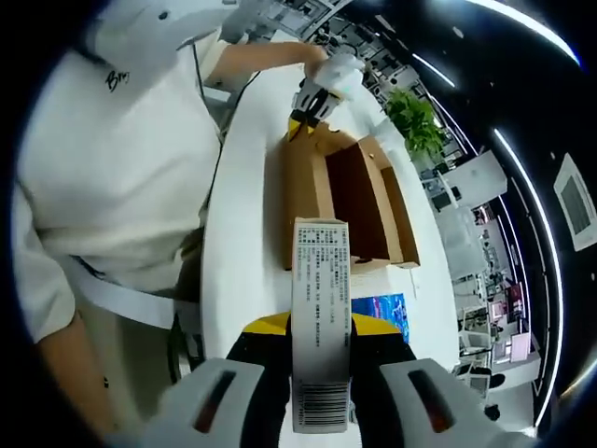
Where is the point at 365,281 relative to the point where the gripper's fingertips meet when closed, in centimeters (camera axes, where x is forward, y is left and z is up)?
(27.1, -9.8, -5.9)

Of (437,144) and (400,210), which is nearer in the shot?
(400,210)

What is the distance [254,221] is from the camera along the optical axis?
0.290 meters

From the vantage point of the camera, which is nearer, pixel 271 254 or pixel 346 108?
pixel 271 254

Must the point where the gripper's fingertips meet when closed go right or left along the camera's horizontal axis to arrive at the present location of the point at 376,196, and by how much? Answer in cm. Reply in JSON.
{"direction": "right", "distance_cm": 11.2}

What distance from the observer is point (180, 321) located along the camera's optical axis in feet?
0.736

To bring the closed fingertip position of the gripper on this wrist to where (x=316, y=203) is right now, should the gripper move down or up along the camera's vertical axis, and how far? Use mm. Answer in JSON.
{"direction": "up", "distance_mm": 88}

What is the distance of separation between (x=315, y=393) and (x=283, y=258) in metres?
0.234

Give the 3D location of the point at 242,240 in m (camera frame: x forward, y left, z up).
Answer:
(0.266, 0.101, -0.018)

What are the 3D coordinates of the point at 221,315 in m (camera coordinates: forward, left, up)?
(0.206, 0.114, -0.108)

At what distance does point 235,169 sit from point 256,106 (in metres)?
0.214

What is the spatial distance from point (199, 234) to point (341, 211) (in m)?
0.287

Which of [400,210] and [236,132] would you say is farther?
[400,210]

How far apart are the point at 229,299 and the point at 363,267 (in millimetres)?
209

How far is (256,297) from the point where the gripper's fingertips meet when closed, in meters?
0.153

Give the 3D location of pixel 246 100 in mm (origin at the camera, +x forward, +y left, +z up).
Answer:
(382, 162, 307)

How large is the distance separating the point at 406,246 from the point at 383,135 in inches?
23.40

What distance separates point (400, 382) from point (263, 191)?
319 mm

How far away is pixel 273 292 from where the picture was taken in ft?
0.869

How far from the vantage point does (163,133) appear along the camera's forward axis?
0.539 ft

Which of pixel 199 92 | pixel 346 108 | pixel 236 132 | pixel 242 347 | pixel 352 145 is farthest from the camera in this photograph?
pixel 346 108

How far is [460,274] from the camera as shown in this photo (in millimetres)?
941

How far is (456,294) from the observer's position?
2.440 metres

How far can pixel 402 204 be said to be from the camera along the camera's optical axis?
480mm

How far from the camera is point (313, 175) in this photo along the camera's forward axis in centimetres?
27.8

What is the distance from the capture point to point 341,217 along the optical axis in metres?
0.418

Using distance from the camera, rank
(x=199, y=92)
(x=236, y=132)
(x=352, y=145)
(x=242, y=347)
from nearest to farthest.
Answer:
(x=242, y=347) → (x=199, y=92) → (x=236, y=132) → (x=352, y=145)
